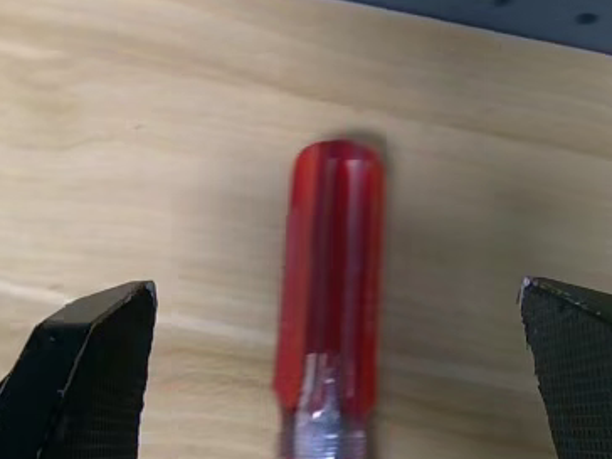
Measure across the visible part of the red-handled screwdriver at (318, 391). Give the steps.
True size ~ 2.3 cm
Edges: (275, 388), (376, 396)
Apparent size = sqrt((376 - 275)**2 + (396 - 388)**2) = 101 px
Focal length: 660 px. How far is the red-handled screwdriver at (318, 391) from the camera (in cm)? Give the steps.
Depth = focal length * true size / apparent size = 660 * 2.3 / 101 = 15.0 cm
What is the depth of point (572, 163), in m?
0.187
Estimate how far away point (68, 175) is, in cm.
18.1
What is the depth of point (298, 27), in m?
0.196
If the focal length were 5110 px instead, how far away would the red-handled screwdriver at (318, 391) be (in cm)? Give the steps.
Depth = focal length * true size / apparent size = 5110 * 2.3 / 101 = 116.4 cm
